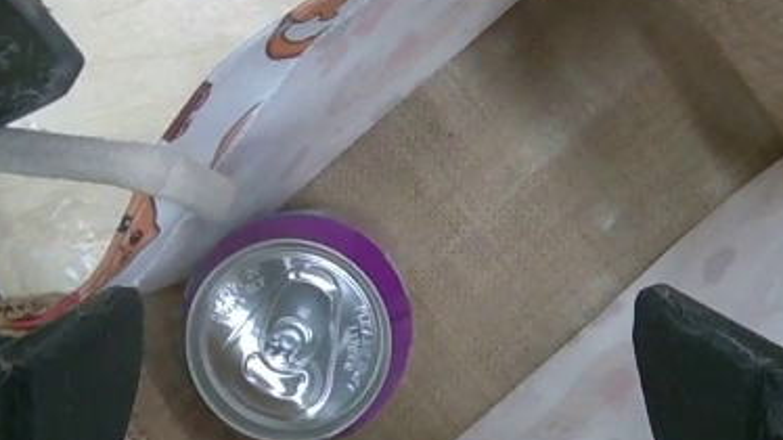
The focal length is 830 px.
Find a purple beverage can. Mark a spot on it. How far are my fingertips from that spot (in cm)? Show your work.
Where the fingertips would meet: at (388, 301), depth ≈ 15.0 cm
Purple beverage can: at (294, 357), depth ≈ 21.2 cm
Ahead = object depth − fingertip depth = 21.2 − 15.0 = 6.2 cm
Right of the fingertips ≈ -2.5 cm
Down from the fingertips ≈ 2.1 cm
Straight-line distance = √(ahead² + right² + down²) = √(6.2² + (-2.5)² + 2.1²) = 7.0 cm
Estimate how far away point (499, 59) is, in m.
0.323
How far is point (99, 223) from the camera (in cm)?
33.0
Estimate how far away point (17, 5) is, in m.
0.134
